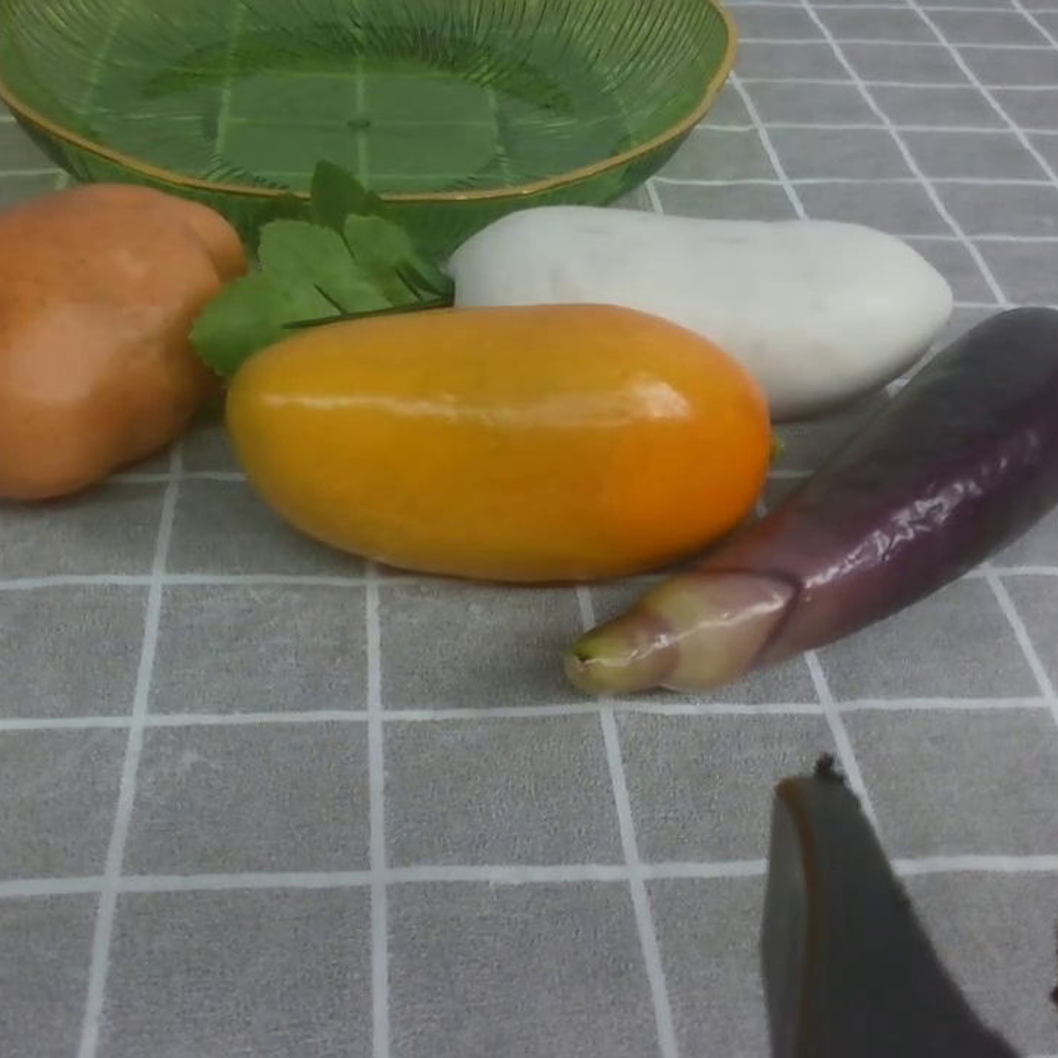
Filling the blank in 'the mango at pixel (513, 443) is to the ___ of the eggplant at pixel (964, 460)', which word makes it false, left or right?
Right.
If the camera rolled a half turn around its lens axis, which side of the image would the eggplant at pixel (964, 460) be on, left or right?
Left.
